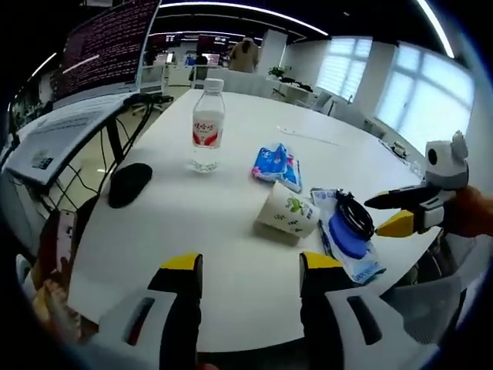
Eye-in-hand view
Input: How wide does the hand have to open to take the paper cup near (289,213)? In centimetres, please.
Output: about 6 centimetres
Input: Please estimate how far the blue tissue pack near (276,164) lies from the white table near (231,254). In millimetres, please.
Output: about 230 millimetres
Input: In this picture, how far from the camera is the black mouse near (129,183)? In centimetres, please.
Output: about 22 centimetres
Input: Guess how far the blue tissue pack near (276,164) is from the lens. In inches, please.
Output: about 14 inches
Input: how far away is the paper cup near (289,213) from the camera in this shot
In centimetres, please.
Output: about 21 centimetres
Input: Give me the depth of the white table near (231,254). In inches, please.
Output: about 8 inches
